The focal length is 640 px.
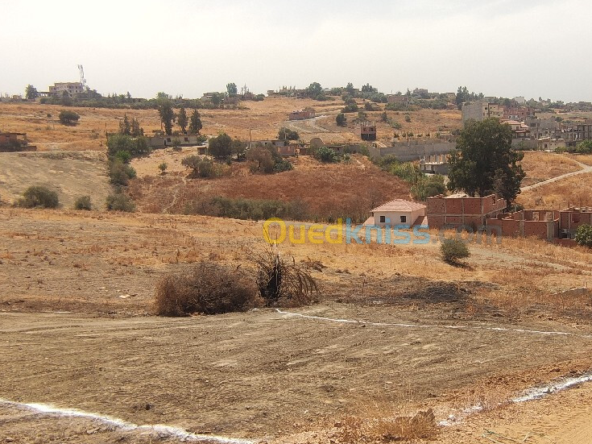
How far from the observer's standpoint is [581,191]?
5823 centimetres

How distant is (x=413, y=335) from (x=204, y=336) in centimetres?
378

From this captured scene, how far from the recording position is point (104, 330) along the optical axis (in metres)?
12.1

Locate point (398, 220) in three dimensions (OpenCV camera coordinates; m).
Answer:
(6.64, -0.10, 40.41)

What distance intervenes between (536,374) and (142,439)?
17.7 feet

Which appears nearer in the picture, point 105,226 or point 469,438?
point 469,438

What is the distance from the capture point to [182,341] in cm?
1132

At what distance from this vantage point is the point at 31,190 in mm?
44813

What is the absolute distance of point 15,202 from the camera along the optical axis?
44.9 m

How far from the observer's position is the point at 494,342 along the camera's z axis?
36.4 feet

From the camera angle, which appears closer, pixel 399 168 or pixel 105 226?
pixel 105 226

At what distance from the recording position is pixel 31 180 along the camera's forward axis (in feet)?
186

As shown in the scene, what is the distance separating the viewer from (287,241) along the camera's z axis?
2914 cm

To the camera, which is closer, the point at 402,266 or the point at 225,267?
the point at 225,267

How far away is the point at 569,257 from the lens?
3011 centimetres

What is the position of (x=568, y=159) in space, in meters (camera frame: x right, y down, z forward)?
(33.69, -7.70, 75.33)

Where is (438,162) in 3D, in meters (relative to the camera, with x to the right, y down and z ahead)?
(16.22, -6.73, 70.74)

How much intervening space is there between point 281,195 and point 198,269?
38297 millimetres

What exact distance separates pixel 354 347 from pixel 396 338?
39.5 inches

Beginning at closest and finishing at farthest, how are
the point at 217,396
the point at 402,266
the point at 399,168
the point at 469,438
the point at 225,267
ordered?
the point at 469,438 < the point at 217,396 < the point at 225,267 < the point at 402,266 < the point at 399,168

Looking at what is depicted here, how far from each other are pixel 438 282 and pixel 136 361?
11489mm

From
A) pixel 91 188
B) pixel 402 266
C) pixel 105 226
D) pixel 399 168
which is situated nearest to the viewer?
pixel 402 266

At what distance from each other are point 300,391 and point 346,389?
24.4 inches
